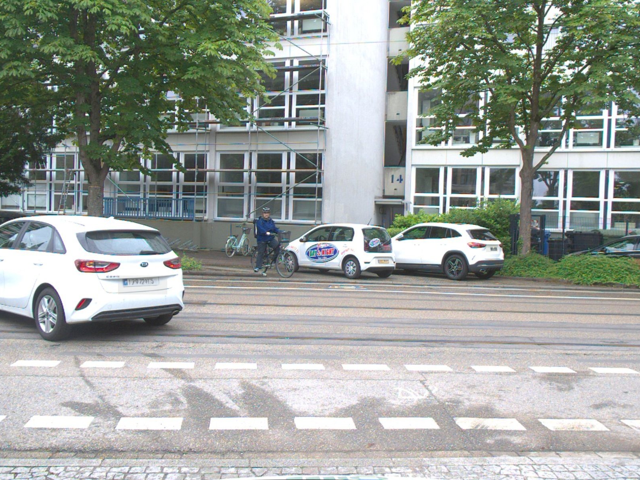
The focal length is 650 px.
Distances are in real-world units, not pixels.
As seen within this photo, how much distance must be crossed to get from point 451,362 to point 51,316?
15.7 feet

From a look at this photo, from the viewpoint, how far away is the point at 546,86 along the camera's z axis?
67.1 ft

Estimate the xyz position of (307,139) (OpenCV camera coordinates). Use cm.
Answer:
(-52, -401, 2700)

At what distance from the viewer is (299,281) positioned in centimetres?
1665

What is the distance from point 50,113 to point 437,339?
18.8m

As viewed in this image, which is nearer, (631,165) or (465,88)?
(465,88)

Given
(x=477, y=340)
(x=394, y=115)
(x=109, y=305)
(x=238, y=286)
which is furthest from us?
(x=394, y=115)

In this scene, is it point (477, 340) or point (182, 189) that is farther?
point (182, 189)

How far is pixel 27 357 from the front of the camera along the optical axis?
7.09 m

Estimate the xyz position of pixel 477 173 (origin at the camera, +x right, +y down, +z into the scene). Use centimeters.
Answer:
(760, -304, 3143)

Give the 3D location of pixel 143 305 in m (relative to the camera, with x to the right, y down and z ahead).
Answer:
(-2.11, 0.74, 7.66)

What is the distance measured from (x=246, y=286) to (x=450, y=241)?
271 inches

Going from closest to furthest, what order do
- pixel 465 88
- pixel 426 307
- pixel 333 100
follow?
1. pixel 426 307
2. pixel 465 88
3. pixel 333 100

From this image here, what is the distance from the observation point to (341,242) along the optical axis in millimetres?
18323

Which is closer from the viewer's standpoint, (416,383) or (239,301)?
(416,383)

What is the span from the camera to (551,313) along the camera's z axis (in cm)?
1166

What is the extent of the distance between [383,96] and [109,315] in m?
27.8

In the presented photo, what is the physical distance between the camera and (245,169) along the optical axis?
28073 millimetres

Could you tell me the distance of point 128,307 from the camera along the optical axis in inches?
297

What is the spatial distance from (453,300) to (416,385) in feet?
23.1

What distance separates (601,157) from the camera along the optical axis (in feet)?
102

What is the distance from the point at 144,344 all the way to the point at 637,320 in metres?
8.29

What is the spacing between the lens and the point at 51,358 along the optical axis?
7.13 metres
